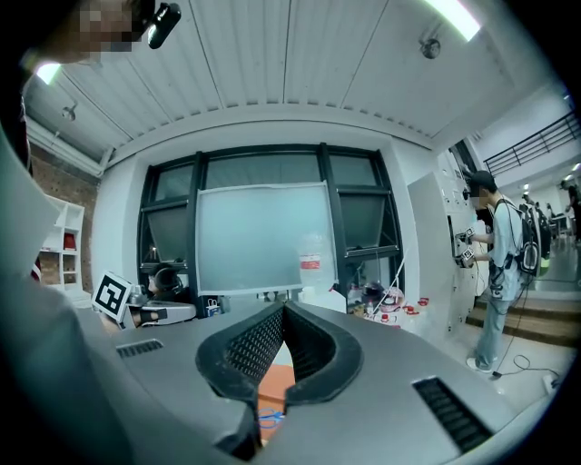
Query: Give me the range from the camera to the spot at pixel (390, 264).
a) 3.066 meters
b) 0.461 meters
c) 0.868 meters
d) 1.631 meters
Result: d)
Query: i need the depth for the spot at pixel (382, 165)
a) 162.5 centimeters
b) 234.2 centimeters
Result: a)
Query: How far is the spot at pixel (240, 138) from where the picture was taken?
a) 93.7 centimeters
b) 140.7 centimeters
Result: b)
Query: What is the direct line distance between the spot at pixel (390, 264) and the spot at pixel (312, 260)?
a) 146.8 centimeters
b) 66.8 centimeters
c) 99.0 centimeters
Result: a)
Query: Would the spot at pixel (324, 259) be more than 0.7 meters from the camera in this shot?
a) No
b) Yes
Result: b)
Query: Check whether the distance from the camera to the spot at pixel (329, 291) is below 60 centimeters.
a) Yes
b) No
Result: b)
